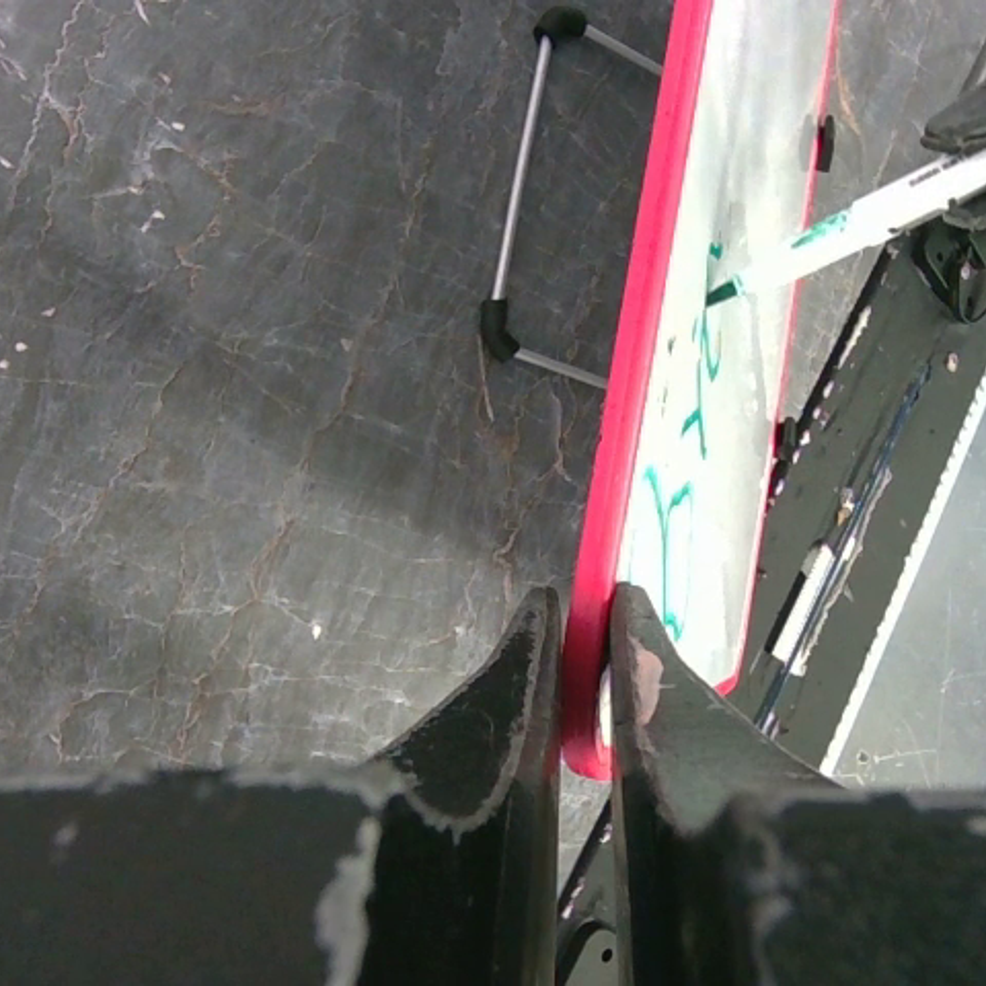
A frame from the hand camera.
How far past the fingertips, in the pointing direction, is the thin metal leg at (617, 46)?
33.3 cm
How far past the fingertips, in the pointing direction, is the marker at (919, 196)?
7.7 cm
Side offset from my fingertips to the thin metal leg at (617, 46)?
right by 1.3 cm
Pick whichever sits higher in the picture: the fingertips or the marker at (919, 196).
the marker at (919, 196)
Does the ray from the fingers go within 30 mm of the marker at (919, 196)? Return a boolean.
false
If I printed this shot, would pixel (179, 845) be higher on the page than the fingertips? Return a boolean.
false
